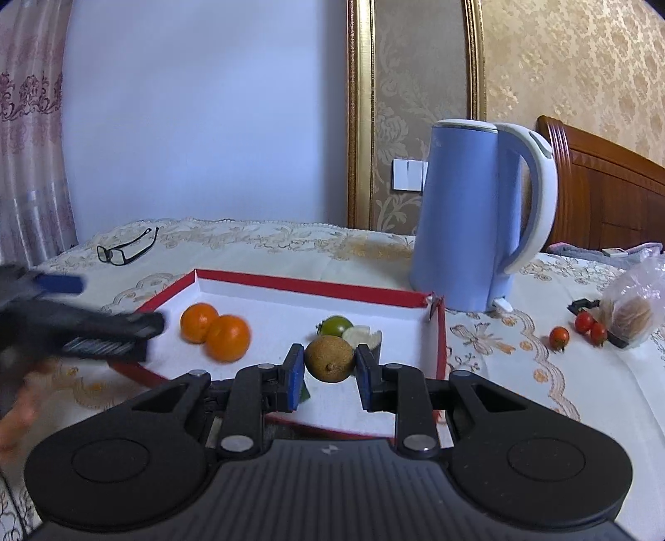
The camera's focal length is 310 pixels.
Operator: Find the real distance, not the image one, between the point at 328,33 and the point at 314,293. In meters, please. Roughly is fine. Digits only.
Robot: 0.87
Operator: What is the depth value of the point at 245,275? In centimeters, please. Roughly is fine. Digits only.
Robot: 38
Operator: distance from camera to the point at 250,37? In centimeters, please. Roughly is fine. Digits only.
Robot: 77
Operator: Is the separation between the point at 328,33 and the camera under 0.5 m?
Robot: Nope
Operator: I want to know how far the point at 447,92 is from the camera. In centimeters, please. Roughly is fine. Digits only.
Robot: 73
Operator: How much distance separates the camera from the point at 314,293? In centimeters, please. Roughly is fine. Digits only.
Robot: 36
